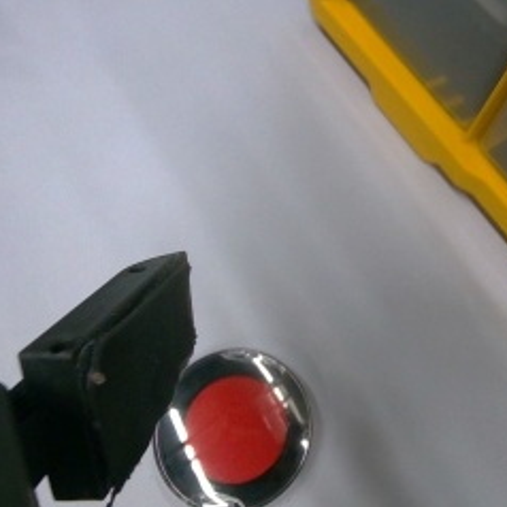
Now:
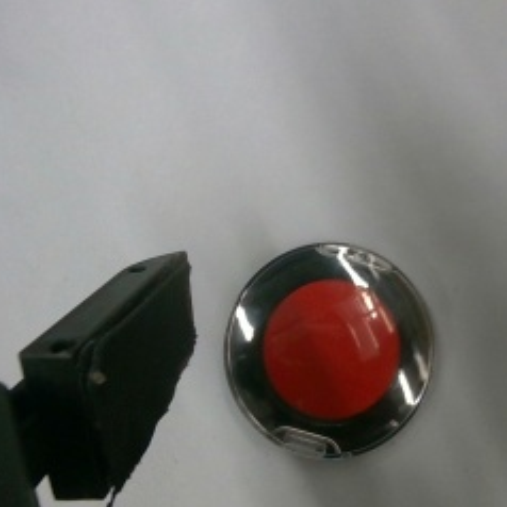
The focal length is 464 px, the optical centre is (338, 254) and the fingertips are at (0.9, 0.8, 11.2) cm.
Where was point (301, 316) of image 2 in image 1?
[212, 406]
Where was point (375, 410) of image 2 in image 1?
[270, 474]
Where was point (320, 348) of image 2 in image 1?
[227, 431]
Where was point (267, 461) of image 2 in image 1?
out of view
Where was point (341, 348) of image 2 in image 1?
[242, 430]
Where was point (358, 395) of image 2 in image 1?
[256, 464]
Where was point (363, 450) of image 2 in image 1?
[260, 505]
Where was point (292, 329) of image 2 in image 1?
[206, 417]
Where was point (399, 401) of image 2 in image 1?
[287, 466]
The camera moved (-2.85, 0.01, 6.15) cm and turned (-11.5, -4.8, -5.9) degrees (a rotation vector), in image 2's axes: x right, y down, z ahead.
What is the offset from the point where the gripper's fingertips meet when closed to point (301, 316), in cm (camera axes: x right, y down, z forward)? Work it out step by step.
In image 1: (212, 406)
Lens distortion: small
With the camera's turn undone = (212, 406) rotated by (11.5, 4.8, 5.9) degrees = (248, 295)
Parallax in x = 248 - 301 = -53 px
Pixels from centre = 248 - 338 = -90 px
Depth = (focal length · move right - pixels from centre · move ahead) / parallax = (464 · (-2.85) - (-90) · 6.15) / (-53) = (-1322.4 - (-553.5)) / (-53) = -768.9 / (-53) = 14.5 cm
Right of the camera = (x - centre x) · depth / focal length = (301 - 338) · 14.5 / 464 = -1.2 cm
Down from the camera = (y - centre y) · depth / focal length = (316 - 254) · 14.5 / 464 = 1.9 cm
Offset = (right, down, depth) - fingertips = (-1.2, 1.9, 14.5) - (0.9, 0.8, 11.2) = (-2.1, 1.1, 3.3) cm
If I closed now, would that point be between the fingertips? no
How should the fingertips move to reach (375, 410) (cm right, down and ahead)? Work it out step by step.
In image 1: (270, 474)
Lens distortion: small
With the camera's turn undone = (270, 474) rotated by (11.5, 4.8, 5.9) degrees = (297, 362)
Parallax in x = 297 - 375 = -78 px
Pixels from centre = 297 - 338 = -41 px
Depth = (focal length · move right - pixels from centre · move ahead) / parallax = (464 · (-2.85) - (-41) · 6.15) / (-78) = (-1322.4 - (-252.15)) / (-78) = -1070.25 / (-78) = 13.7 cm
Right of the camera = (x - centre x) · depth / focal length = (375 - 338) · 13.7 / 464 = 1.1 cm
Down from the camera = (y - centre y) · depth / focal length = (410 - 254) · 13.7 / 464 = 4.6 cm
Offset = (right, down, depth) - fingertips = (1.1, 4.6, 13.7) - (0.9, 0.8, 11.2) = (0.2, 3.8, 2.5) cm
If I closed now, would that point be between the fingertips? no
